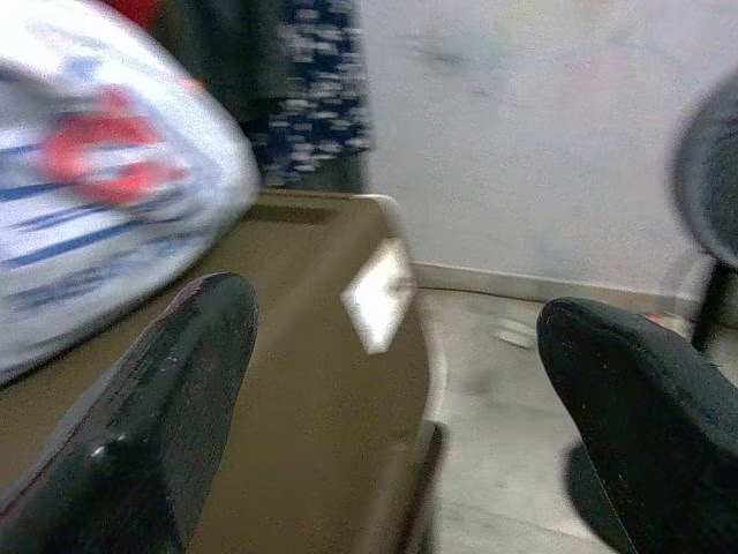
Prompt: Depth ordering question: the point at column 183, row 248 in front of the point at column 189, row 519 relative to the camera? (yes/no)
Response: no

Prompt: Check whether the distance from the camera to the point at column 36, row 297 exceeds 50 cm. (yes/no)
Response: no

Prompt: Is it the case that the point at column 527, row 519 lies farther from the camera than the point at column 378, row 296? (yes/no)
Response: yes

